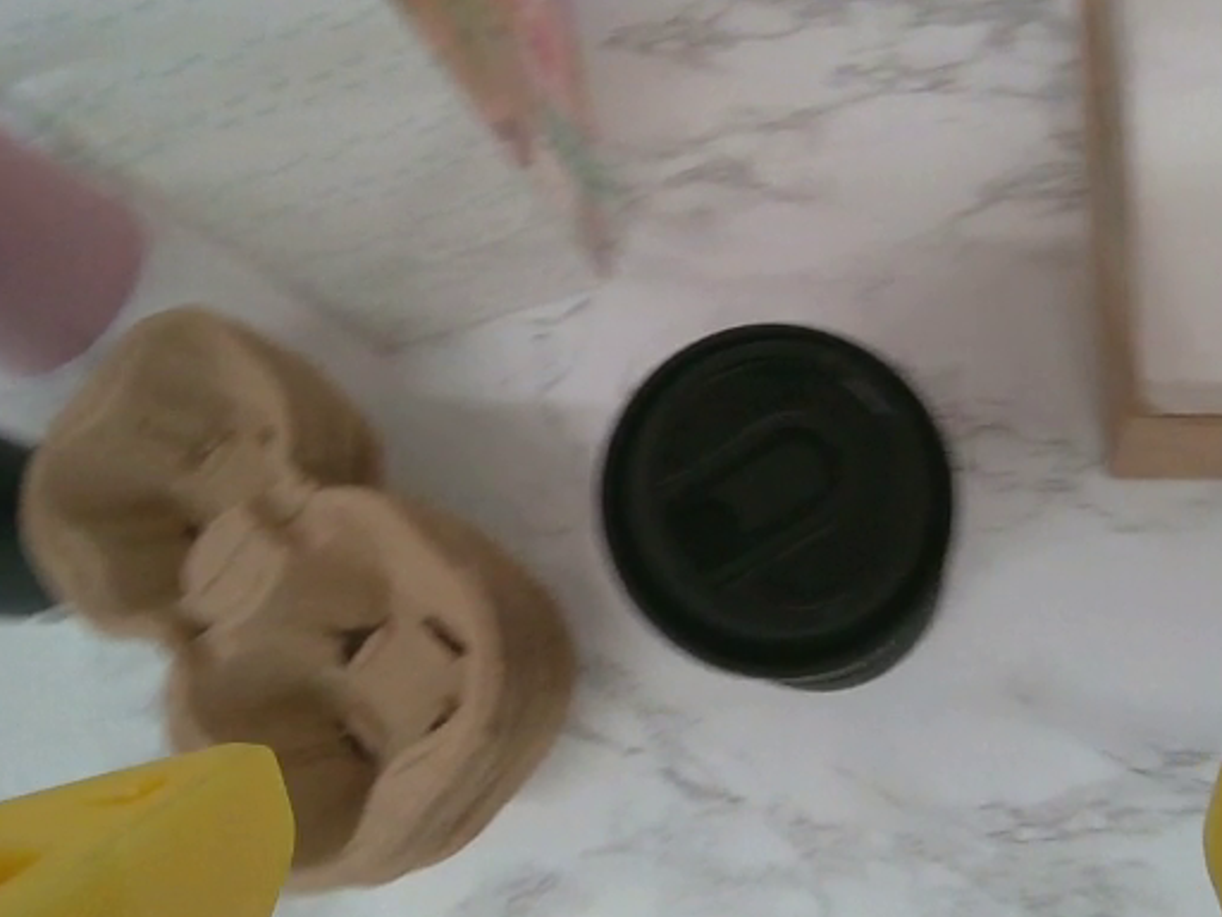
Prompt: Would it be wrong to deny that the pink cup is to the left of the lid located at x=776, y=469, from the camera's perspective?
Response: yes

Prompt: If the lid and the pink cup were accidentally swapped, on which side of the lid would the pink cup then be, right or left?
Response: right

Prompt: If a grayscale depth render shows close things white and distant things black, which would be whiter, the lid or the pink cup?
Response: the lid

